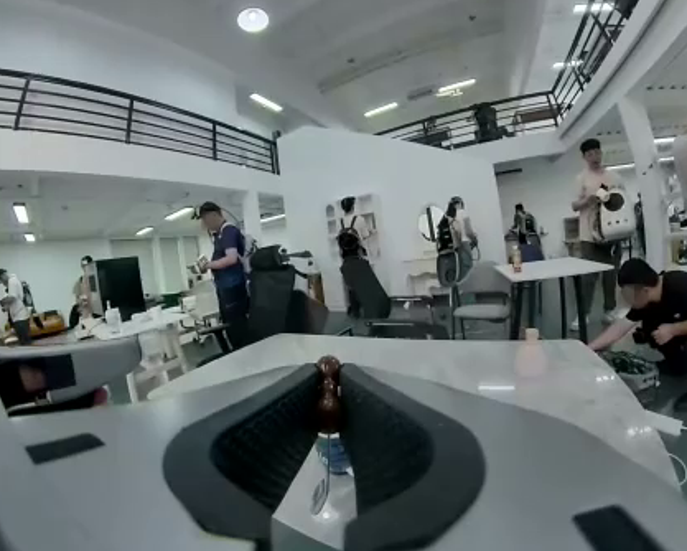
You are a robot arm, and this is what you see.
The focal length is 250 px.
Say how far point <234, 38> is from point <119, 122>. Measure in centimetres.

314.2 cm

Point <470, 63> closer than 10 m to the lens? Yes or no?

yes

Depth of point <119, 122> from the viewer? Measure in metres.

2.440 m or so.

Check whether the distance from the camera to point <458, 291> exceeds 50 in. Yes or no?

yes

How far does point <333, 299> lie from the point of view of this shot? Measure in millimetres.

The camera is 4403 mm from point <333, 299>.

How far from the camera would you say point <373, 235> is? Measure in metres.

Its depth is about 3.972 m.

